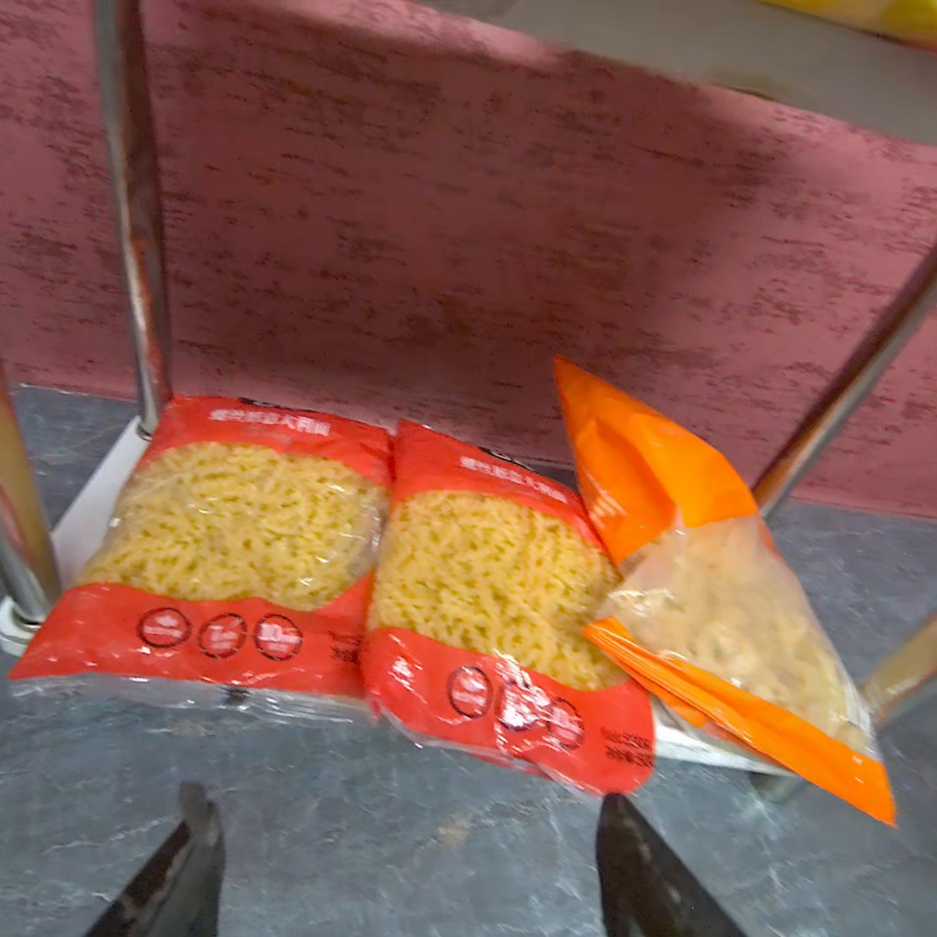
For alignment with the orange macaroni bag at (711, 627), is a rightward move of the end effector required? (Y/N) Y
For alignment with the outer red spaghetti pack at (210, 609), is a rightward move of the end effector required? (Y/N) N
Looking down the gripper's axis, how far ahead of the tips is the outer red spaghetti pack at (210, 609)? about 6.5 inches
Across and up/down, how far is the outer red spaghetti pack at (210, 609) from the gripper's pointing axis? left 3.7 inches, down 3.1 inches
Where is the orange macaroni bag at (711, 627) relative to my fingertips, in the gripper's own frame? right 6.5 inches, down 4.2 inches, forward 7.2 inches
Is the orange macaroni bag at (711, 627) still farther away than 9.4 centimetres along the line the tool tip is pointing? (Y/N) Y
